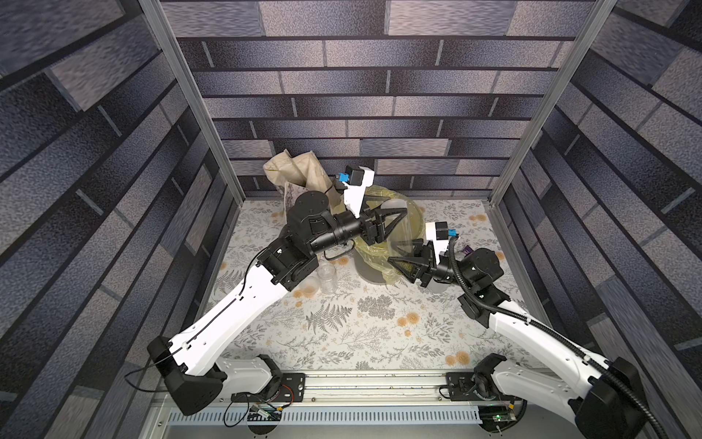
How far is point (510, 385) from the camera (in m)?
0.597
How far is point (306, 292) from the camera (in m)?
0.938
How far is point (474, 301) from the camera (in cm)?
57.2
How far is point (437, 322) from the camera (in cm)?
87.5
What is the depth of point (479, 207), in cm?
120.6
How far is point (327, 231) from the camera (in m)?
0.469
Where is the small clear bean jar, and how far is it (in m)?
(329, 283), 0.939 m
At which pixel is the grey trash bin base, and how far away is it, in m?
(376, 274), 0.725 m
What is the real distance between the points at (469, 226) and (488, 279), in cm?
65.7
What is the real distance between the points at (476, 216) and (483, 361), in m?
0.650
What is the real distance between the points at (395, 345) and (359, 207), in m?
0.546
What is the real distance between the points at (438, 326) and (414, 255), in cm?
38.2
